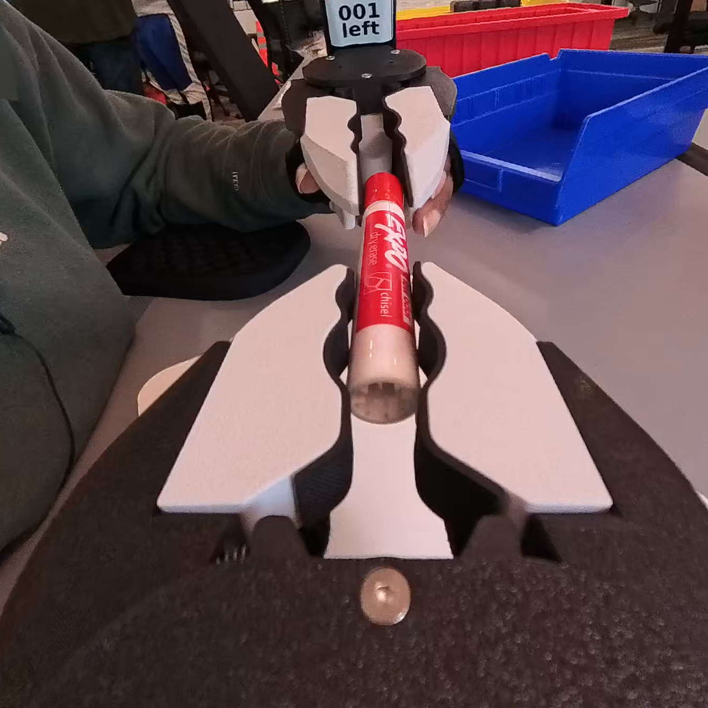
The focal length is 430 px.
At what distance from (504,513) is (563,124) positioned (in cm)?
68.8

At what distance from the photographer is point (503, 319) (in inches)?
3.90

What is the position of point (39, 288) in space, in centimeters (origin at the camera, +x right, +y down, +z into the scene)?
(-18.1, -4.0, 25.9)

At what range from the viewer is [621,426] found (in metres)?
0.07

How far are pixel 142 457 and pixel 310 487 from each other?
28mm

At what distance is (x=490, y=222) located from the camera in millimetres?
399

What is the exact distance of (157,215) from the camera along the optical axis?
429 mm

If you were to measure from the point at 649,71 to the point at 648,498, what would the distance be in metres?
0.62

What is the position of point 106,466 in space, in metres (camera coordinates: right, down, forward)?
(-0.039, 0.017, 0.075)

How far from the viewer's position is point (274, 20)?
8.081 ft

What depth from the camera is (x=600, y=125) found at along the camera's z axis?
12.26 inches

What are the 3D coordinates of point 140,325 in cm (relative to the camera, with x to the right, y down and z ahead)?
(-16.7, -2.6, 35.2)

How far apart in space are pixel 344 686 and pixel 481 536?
24 millimetres

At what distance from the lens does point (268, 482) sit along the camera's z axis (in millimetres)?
70

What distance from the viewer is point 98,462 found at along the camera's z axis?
0.08m

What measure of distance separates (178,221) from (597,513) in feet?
1.49

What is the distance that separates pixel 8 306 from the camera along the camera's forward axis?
0.787 ft

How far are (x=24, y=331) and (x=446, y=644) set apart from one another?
0.902ft
